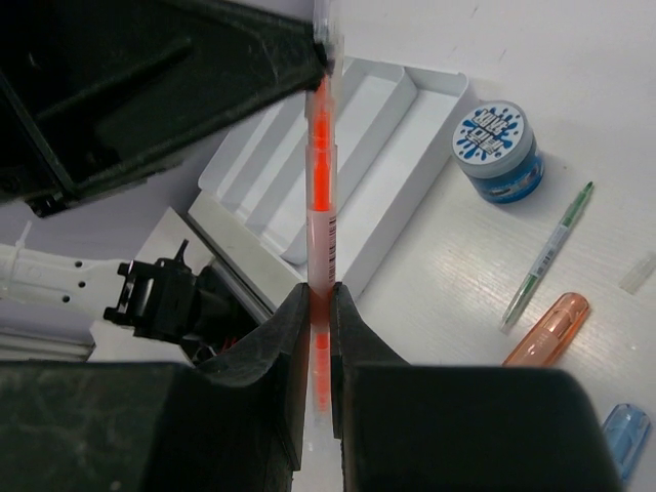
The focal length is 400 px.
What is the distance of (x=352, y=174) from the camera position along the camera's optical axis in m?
0.465

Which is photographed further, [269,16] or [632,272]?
[632,272]

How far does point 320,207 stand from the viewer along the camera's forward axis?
122mm

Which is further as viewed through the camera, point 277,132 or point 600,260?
point 277,132

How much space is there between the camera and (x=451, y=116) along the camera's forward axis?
39.2 centimetres

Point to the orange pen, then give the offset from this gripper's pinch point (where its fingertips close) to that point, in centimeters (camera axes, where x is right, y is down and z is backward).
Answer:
[322,195], offset (0.2, -3.3, 2.9)

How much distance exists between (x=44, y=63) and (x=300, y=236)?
351 millimetres

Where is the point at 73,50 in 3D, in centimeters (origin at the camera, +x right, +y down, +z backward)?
(-7.3, -5.4, -11.1)

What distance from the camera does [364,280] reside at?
0.416m

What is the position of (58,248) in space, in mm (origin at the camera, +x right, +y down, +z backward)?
(-446, 9, -638)

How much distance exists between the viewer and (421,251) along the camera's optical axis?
40.2 centimetres

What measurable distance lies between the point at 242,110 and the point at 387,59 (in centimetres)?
48.0

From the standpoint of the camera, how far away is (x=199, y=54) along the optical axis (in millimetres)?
107

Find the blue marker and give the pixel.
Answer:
(623,431)

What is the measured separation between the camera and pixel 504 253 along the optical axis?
354 millimetres

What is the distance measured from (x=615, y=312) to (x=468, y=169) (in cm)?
15.3

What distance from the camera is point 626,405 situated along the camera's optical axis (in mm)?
267

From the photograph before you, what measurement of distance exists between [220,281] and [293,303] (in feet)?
1.501

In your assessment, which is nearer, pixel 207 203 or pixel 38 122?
pixel 38 122
